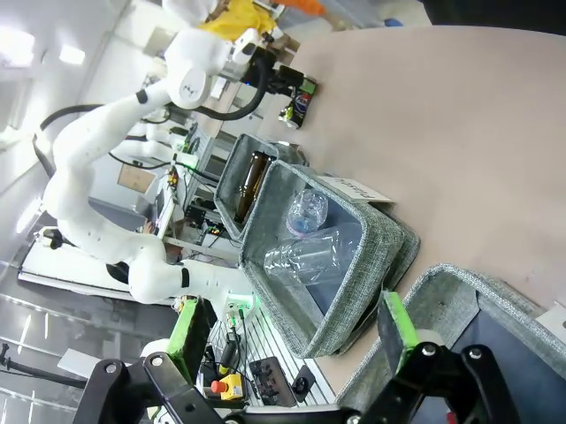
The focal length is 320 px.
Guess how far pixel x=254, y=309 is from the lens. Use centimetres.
It's roughly 98.1 cm from the lens.
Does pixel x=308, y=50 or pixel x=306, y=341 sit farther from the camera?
Farther: pixel x=308, y=50
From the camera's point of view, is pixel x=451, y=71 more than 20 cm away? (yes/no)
Yes.
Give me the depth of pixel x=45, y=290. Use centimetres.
That's 298.3 cm.
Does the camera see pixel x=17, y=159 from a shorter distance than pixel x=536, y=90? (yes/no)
No.
